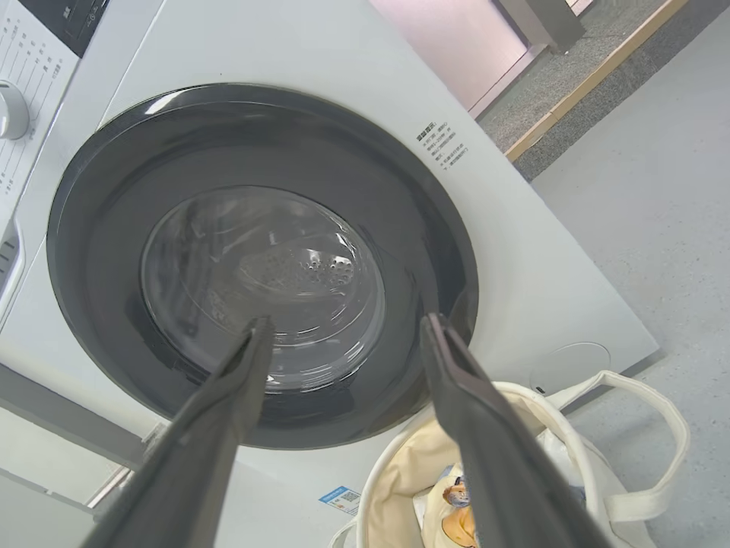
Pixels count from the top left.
Prompt: At what distance from the camera does the basket at 616,449 appear?
(A) 0.88 metres
(B) 0.18 metres
(C) 0.52 metres
(D) 0.31 metres
Response: C

Prompt: Work out how far the spot at pixel 166,325 is from the camera's viewpoint.
(A) 0.19 metres
(B) 0.48 metres
(C) 0.30 metres
Response: B

Prompt: What's the range from the camera to the door at 258,259?
(A) 0.94 metres
(B) 0.47 metres
(C) 1.88 metres
Response: B

Prompt: Depth to the spot at pixel 77,99, please.
(A) 0.21 metres
(B) 0.33 metres
Response: B

Prompt: The spot at pixel 715,287: how much farther than the spot at pixel 71,55?
(A) 0.24 metres
(B) 0.37 metres
Response: A

Prompt: which one closer to camera, the spot at pixel 296,427 or the spot at pixel 420,134?
(A) the spot at pixel 420,134
(B) the spot at pixel 296,427
Response: A

Prompt: Quick one: depth of the spot at pixel 640,55?
(A) 0.17 metres
(B) 0.91 metres
(C) 0.29 metres
(D) 0.52 metres
Response: B

Prompt: How far would I have to move to get from the basket at 616,449 to the door at 258,259 in a straight line?
(A) 0.89 metres
(B) 0.55 metres
Response: B

